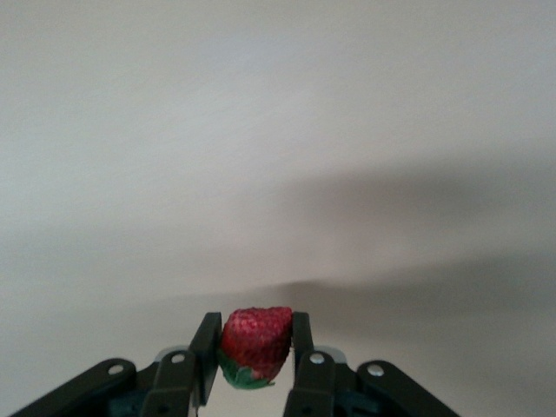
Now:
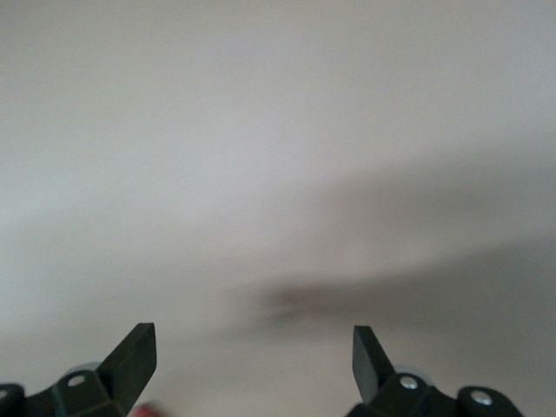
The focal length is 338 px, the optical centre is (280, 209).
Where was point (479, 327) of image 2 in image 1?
[501, 226]
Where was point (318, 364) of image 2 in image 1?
[318, 264]
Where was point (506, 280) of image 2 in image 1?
[538, 173]
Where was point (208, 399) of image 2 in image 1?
[191, 301]
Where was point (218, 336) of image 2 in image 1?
[207, 230]
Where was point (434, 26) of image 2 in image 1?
out of view
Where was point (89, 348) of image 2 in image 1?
[59, 242]
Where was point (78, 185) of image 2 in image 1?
[52, 44]
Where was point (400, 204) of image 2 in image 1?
[430, 79]
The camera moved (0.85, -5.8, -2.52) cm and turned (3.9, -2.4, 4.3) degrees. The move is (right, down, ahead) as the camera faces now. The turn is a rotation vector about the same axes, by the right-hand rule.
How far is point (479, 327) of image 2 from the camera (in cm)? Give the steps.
In image 1: (501, 226)
Lens distortion: small
Without the rotation = (501, 226) rotated by (-3.9, 2.4, -4.3) degrees = (524, 232)
Shift in y = 232 − 327 = -95 px
Pixels from centre = 232 − 209 = 23 px
Depth = (focal length × move down − pixels from centre × move ahead) / shift = (338 × (-5.8) − 23 × (-2.52)) / (-95) = (-1960.4 − (-57.96)) / (-95) = -1902.44 / (-95) = 20.0 cm
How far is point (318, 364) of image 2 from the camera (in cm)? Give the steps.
In image 1: (318, 264)
Lens distortion: small
Without the rotation = (318, 264) rotated by (-3.9, 2.4, -4.3) degrees = (338, 285)
Shift in y = 285 − 364 = -79 px
Pixels from centre = 285 − 209 = 76 px
Depth = (focal length × move down − pixels from centre × move ahead) / shift = (338 × (-5.8) − 76 × (-2.52)) / (-79) = (-1960.4 − (-191.52)) / (-79) = -1768.88 / (-79) = 22.4 cm
